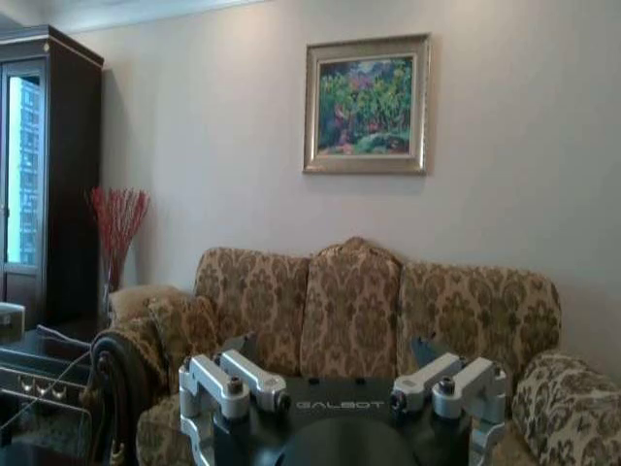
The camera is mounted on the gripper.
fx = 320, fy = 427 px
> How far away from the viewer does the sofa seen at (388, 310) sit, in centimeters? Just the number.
173.9
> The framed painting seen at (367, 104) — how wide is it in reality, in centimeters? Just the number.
79.8
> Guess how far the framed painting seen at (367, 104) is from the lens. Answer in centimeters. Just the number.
207.6
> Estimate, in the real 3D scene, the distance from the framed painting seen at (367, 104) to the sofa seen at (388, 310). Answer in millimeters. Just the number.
1017
